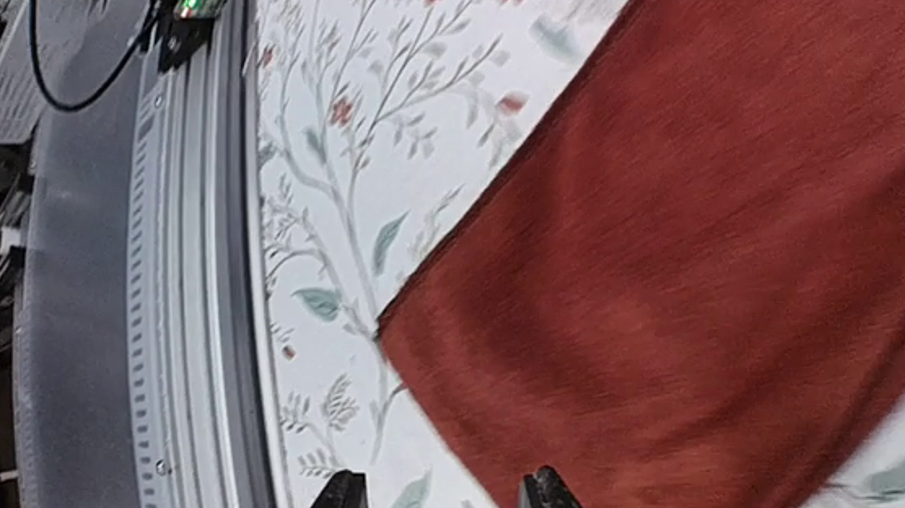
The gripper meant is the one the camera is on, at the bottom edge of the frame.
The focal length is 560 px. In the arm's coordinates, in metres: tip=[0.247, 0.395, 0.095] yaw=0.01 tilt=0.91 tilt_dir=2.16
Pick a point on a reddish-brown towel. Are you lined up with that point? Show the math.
Reddish-brown towel: at (684, 302)
Going straight down, the gripper lands at: (599, 432)
Offset right in the picture ≈ 0.029 m
Offset up in the picture ≈ 0.039 m
Picture right, in the arm's axes = (cos(yaw), sin(yaw)) = (cos(0.01), sin(0.01)) = (1.000, 0.010)
Picture up, in the arm's axes = (-sin(yaw), cos(yaw)) = (-0.010, 1.000)
Move = offset right × picture right + offset up × picture up = 0.029 × (1.000, 0.010) + 0.039 × (-0.010, 1.000) = (0.029, 0.039) m
Goal = tip + move = (0.247, 0.395) + (0.029, 0.039) = (0.276, 0.434) m
Distance to move = √(0.029² + 0.039²) = 0.049 m
Lined up (within 0.02 m)? 0.049 ≥ 0.02, so no
